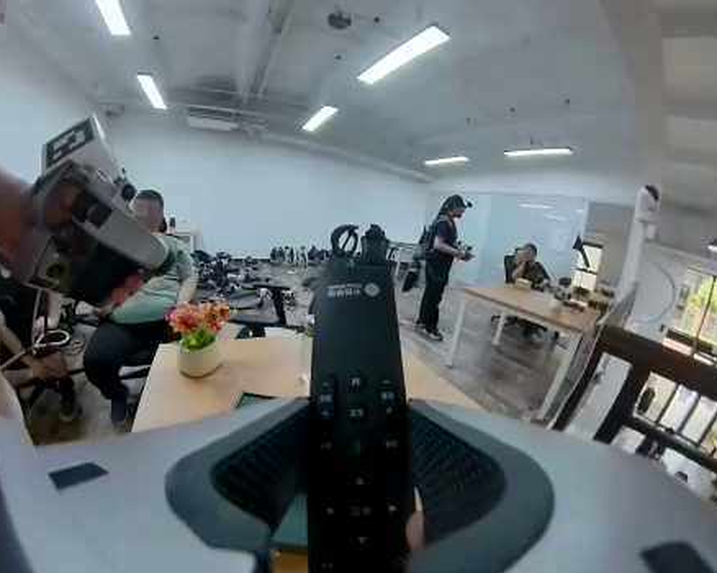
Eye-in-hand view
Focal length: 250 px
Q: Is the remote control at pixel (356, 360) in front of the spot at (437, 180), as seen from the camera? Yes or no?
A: Yes.
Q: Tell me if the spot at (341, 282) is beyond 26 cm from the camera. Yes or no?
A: No.
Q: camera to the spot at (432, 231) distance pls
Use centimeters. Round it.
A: Around 249 cm.
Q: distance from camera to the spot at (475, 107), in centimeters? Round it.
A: The camera is 358 cm from the spot at (475, 107).
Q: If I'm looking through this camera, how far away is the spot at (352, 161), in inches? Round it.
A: It's roughly 213 in from the lens.
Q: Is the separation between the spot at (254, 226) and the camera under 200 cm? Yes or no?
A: No.
